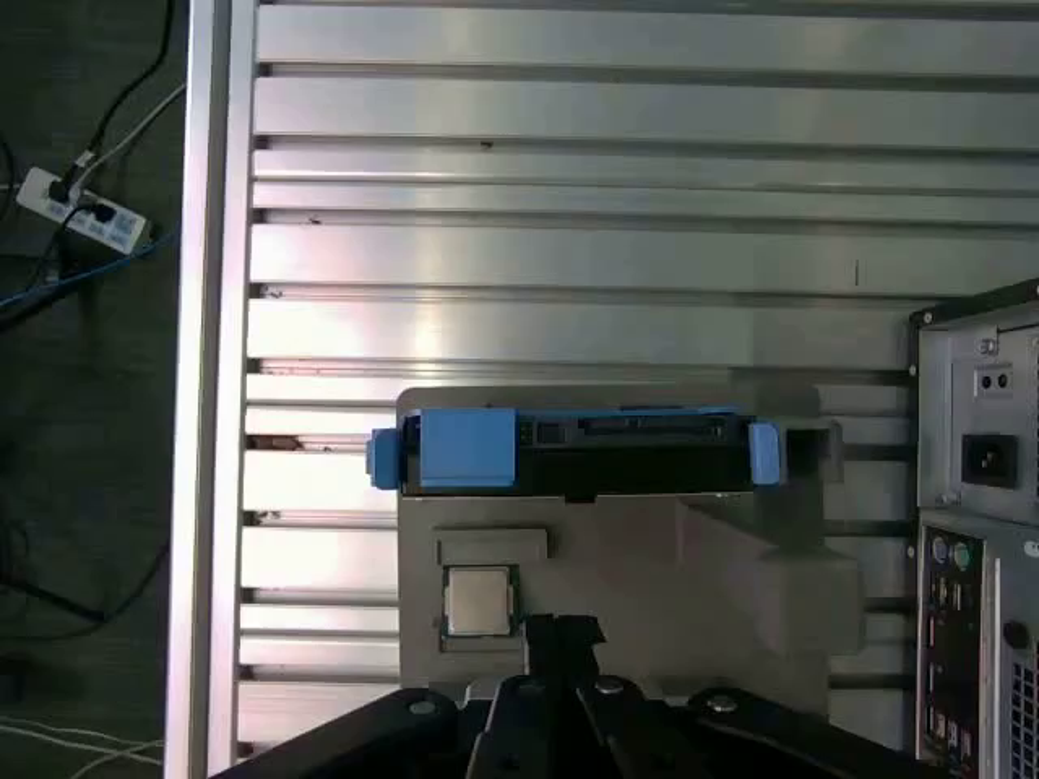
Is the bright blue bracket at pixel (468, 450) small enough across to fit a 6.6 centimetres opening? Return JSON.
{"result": true}
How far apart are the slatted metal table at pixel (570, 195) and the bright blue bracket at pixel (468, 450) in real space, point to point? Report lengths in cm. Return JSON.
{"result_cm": 21.0}
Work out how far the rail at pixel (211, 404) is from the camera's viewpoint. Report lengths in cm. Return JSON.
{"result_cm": 34.1}
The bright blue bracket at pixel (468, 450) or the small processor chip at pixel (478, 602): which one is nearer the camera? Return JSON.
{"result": "bright blue bracket"}
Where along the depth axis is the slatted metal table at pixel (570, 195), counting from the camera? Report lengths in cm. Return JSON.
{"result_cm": 34.2}
